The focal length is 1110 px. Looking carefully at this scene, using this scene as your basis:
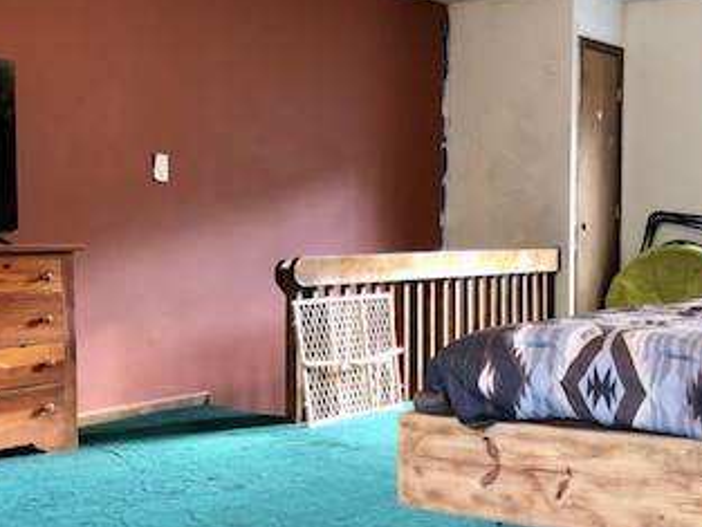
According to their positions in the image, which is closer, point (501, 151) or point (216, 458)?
point (216, 458)

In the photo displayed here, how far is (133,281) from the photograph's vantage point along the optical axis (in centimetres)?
527

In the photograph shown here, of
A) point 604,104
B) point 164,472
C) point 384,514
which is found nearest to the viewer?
point 384,514

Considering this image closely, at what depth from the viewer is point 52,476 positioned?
388cm

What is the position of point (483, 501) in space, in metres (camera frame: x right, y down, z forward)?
(0.30, 0.54, 2.50)

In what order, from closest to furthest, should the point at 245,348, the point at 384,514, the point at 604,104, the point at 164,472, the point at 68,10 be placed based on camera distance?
the point at 384,514 → the point at 164,472 → the point at 68,10 → the point at 245,348 → the point at 604,104

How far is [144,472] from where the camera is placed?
3.96 metres

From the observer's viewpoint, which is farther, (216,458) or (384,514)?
(216,458)

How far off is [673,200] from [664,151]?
1.06ft

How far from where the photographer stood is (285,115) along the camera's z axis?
616cm

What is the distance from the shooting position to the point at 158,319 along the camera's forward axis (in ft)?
17.7

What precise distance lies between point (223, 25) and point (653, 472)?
4.08 meters

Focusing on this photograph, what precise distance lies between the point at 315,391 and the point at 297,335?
281 millimetres

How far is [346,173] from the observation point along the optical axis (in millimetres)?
6600

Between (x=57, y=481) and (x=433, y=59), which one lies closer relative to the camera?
(x=57, y=481)

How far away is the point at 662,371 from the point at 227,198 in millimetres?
3749

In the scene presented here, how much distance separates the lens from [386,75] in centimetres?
693

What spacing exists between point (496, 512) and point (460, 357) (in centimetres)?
37

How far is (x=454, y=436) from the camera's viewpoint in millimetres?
2554

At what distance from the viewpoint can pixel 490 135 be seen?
286 inches

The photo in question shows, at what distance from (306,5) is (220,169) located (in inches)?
46.8

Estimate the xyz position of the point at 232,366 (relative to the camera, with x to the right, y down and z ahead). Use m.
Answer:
(-0.63, 0.55, 5.86)

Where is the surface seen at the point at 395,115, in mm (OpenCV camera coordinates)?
(277, -924, 7010)
